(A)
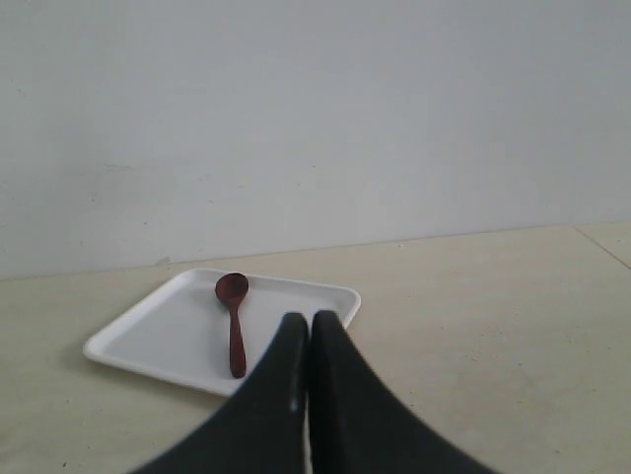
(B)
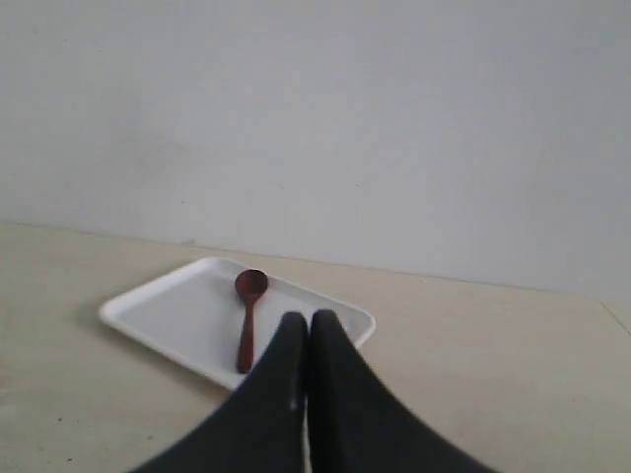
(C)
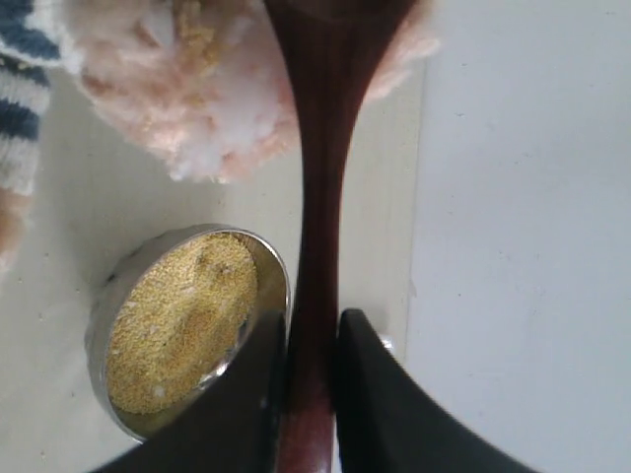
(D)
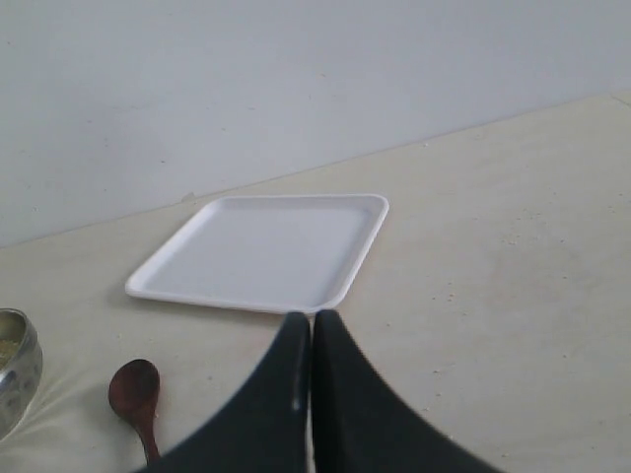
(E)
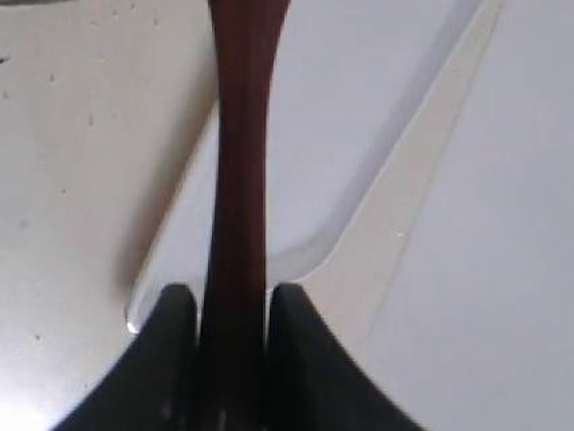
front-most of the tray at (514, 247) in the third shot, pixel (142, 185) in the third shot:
pixel (142, 185) in the third shot
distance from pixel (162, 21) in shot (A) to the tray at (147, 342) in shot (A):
14.7 in
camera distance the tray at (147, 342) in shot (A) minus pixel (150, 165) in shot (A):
-5.0 in
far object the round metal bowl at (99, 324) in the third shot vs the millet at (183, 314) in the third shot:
the millet
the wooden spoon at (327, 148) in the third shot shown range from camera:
4.1 in
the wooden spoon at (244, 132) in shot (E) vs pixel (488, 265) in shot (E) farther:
pixel (488, 265) in shot (E)
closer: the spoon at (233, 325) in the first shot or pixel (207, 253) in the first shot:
the spoon at (233, 325) in the first shot
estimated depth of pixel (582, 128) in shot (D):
23.5 in
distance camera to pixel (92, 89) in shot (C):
5.2 in
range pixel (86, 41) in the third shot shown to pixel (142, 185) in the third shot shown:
8.4 in
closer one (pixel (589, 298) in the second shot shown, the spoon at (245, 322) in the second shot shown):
the spoon at (245, 322) in the second shot shown
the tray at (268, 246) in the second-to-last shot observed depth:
21.4 in
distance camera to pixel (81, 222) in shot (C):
11.6 in
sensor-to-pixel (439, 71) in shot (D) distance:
24.7 in
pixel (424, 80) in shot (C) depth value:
21.6 in
